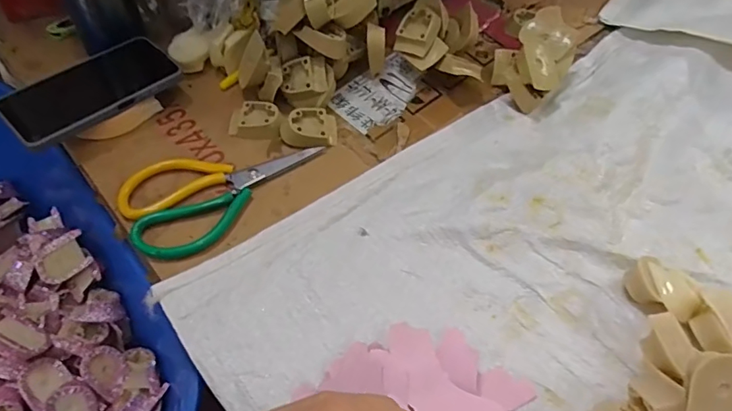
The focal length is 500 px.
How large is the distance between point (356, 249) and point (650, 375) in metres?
0.244

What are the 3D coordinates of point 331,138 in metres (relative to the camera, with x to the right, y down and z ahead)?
(-0.036, -0.068, 0.506)

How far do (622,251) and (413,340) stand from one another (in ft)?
0.723

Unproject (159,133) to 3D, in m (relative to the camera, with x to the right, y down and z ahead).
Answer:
(-0.211, -0.073, 0.503)

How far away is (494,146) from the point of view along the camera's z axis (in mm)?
522

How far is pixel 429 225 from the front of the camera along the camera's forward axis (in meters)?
0.464

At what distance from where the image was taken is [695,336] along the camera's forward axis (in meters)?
0.402

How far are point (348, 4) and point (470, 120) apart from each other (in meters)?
0.176

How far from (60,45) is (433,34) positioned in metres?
0.424

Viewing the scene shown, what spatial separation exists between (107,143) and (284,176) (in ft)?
0.595

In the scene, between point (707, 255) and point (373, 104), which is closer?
point (707, 255)

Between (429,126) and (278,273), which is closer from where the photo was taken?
(278,273)

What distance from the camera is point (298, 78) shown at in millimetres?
526

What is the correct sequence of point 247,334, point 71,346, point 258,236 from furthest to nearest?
point 71,346, point 258,236, point 247,334

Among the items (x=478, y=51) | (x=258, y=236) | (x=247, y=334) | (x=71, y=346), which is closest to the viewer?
(x=247, y=334)

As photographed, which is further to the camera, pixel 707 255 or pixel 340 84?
pixel 340 84

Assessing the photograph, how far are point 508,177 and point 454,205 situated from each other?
0.194ft

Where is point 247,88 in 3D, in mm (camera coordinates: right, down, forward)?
(-127, -124, 529)

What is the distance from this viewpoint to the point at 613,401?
0.385m

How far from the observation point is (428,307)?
0.427 meters

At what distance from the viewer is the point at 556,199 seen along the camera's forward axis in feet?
1.530

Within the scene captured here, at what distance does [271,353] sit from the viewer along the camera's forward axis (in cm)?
39.1

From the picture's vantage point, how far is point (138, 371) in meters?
0.484
